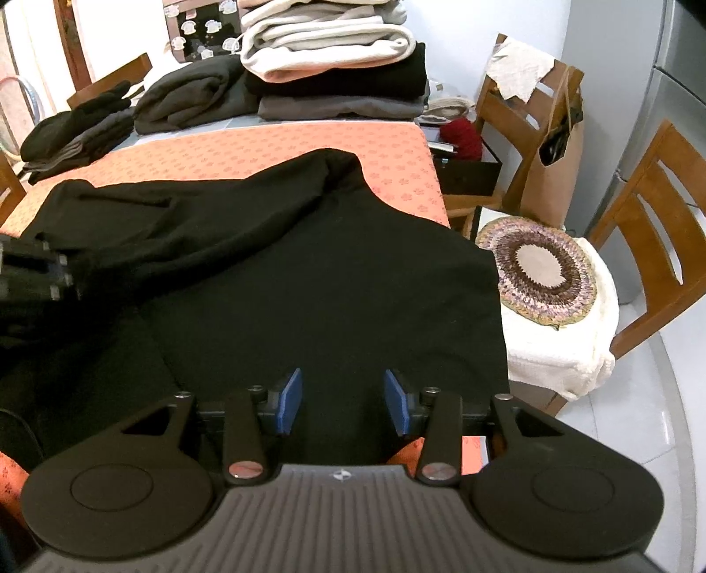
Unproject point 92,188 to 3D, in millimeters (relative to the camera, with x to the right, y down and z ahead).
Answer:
(-369, -158, 356)

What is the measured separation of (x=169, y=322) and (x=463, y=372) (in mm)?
218

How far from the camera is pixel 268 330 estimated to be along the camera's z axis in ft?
0.731

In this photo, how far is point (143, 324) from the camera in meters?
0.227

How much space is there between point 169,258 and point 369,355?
0.178 m

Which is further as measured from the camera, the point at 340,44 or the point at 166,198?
the point at 340,44

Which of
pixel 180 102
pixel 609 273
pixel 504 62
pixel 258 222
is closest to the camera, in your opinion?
pixel 258 222

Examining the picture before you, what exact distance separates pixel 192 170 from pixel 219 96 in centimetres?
17.2

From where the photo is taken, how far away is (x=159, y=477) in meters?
0.048

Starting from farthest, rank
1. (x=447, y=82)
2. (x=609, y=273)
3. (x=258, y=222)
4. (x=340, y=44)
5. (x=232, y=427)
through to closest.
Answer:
(x=447, y=82)
(x=609, y=273)
(x=340, y=44)
(x=258, y=222)
(x=232, y=427)

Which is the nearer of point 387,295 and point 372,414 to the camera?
point 372,414

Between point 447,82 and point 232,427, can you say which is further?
point 447,82

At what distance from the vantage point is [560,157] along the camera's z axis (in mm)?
581

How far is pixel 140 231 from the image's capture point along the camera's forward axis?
29.4cm

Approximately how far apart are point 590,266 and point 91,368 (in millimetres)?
984

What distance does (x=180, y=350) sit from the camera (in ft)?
0.704

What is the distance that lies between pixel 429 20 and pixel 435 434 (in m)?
1.216

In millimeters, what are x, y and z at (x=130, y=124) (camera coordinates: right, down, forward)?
(-444, -359, 507)

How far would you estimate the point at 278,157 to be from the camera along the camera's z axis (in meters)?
0.380

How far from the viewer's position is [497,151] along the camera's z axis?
922mm

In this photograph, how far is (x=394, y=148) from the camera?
1.255 ft

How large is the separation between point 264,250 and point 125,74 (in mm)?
1060

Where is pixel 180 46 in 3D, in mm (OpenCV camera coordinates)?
(-485, -742, 668)
